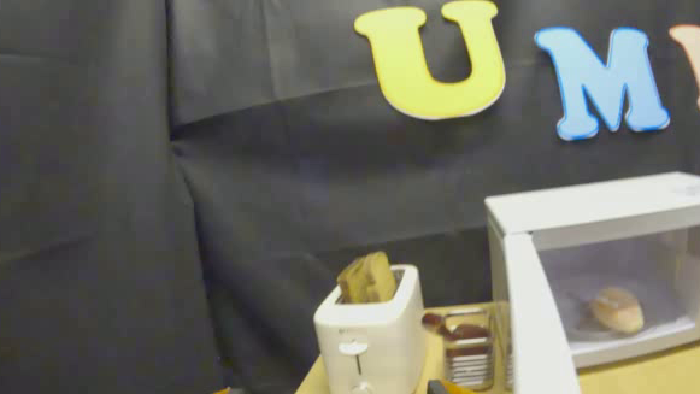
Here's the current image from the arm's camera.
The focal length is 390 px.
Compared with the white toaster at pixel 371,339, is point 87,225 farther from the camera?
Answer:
Yes.
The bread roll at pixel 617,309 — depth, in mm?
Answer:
517 millimetres.
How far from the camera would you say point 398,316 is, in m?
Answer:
0.481 metres.
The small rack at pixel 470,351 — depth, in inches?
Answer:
19.8 inches.
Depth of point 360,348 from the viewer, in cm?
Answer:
47.3 centimetres.
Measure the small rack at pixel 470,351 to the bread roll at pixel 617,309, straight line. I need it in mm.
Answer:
287 millimetres.
